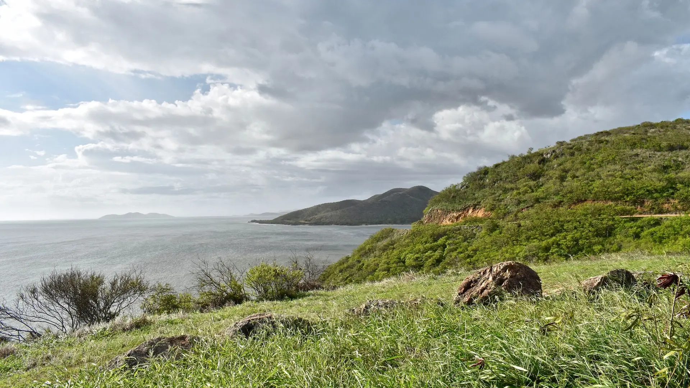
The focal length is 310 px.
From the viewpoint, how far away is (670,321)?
2.43m

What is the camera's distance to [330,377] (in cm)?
349

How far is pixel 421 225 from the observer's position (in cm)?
3119

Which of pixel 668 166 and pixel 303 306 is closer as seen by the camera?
pixel 303 306

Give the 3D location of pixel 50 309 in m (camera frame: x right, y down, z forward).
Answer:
(-18.10, 7.08, 19.30)

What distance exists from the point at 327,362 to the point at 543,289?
18.8 ft

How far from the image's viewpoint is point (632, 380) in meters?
2.38

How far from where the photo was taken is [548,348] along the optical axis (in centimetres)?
295

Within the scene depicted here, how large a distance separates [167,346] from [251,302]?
9765 millimetres

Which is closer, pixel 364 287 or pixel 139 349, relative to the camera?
pixel 139 349

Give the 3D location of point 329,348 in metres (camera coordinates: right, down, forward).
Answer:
(-0.21, 2.11, 4.29)

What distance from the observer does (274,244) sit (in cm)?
6069

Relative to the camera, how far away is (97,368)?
4832 millimetres

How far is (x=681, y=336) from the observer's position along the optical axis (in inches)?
105

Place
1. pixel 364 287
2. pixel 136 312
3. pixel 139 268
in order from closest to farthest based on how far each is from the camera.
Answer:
pixel 364 287
pixel 136 312
pixel 139 268

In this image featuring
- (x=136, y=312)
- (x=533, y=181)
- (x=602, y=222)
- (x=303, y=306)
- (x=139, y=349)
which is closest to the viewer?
(x=139, y=349)

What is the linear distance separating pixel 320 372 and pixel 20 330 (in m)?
20.0

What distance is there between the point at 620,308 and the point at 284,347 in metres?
4.33

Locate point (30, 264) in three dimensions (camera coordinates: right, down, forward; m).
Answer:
(-46.31, 10.46, 46.28)

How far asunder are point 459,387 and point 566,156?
32616mm

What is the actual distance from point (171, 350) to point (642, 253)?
16.3 meters

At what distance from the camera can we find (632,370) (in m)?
2.41
